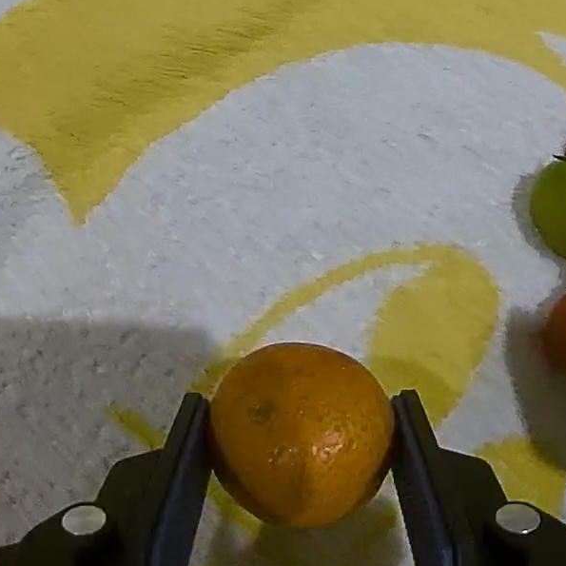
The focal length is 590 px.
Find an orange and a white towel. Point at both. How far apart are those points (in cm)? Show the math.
Orange: pixel (298, 414), depth ≈ 10.5 cm
White towel: pixel (60, 105), depth ≈ 16.8 cm
Offset in the image plane ≈ 10.7 cm
Depth offset = 16.8 - 10.5 = 6.3 cm
Total distance = sqrt(offset in the image plane^2 + depth offset^2) = sqrt(10.7^2 + 6.3^2) = 12.4 cm
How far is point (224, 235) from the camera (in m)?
0.169
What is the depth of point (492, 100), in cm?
20.7
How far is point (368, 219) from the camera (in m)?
0.182
